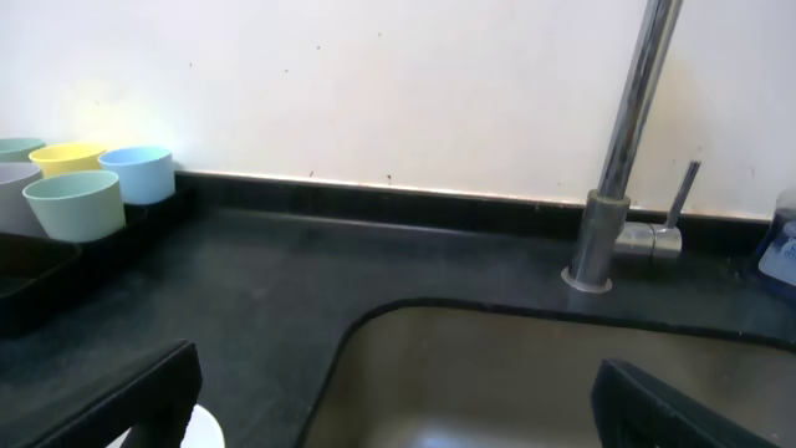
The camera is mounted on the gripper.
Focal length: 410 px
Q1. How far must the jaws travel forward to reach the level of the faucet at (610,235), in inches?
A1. 10.1 in from the fingertips.

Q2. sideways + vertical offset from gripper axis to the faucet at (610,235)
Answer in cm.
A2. It's 19.0 cm to the right and 10.5 cm down.

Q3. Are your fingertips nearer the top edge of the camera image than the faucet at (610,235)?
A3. No.

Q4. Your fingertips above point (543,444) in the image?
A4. Yes.

